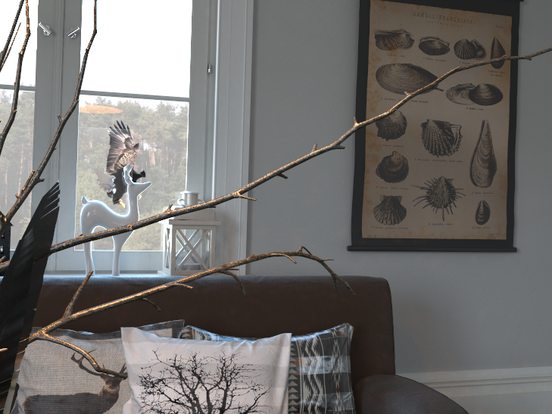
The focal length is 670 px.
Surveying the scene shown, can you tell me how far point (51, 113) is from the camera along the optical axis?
253 cm

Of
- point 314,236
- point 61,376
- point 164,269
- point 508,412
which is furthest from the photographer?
point 508,412

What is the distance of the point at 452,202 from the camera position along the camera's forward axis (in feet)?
9.35

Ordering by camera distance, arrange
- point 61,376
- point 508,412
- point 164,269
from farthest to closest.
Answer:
point 508,412
point 164,269
point 61,376

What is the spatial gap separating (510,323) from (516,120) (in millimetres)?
909

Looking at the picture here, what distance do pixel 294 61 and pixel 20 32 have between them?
1.03 metres

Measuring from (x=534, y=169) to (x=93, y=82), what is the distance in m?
1.93

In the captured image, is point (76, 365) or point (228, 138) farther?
point (228, 138)

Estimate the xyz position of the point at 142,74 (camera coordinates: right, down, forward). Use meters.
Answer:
(-0.51, -0.51, 2.62)

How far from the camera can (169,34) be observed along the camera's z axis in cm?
264

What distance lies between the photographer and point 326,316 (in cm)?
211

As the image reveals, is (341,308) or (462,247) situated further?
(462,247)

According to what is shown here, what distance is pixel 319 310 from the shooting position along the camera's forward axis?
82.8 inches

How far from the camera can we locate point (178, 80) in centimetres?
265

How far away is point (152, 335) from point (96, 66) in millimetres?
1242

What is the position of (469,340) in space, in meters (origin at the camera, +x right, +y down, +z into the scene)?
(0.85, 0.59, 2.91)

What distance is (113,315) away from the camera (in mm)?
1957

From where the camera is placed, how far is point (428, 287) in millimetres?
2866

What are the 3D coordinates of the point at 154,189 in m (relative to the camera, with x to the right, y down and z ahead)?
(-0.47, -0.07, 2.63)

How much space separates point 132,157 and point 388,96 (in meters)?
1.06

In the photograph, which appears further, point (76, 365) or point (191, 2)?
point (191, 2)

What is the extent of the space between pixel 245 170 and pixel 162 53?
560mm

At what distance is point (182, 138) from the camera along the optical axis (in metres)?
2.66
